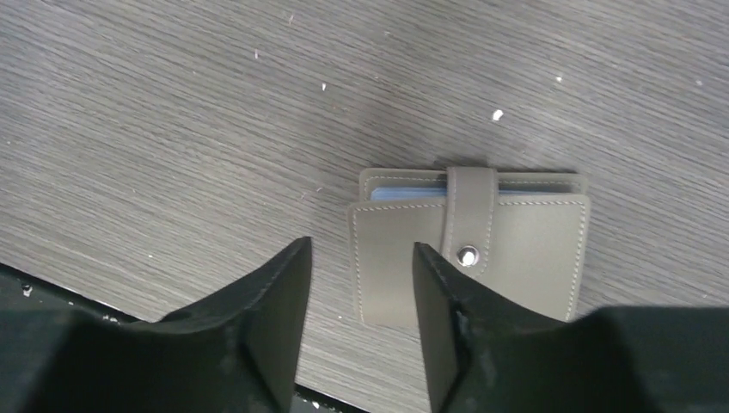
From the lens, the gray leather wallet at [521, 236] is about 16.2 cm away.
